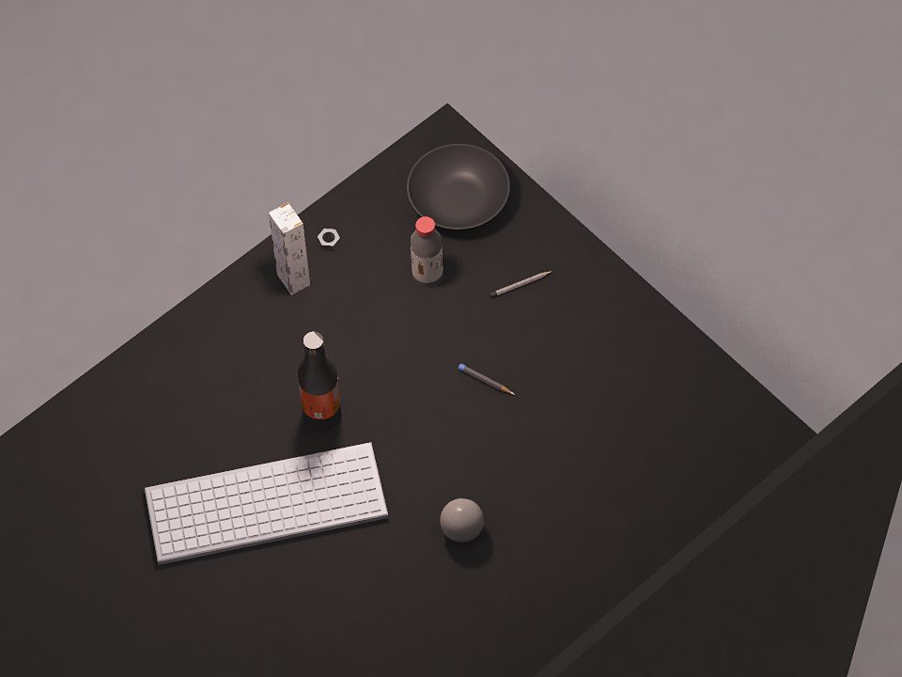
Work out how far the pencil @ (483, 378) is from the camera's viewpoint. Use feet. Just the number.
13.7
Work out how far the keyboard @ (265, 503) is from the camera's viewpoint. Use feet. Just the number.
13.3
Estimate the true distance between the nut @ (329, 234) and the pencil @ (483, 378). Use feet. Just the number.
1.2
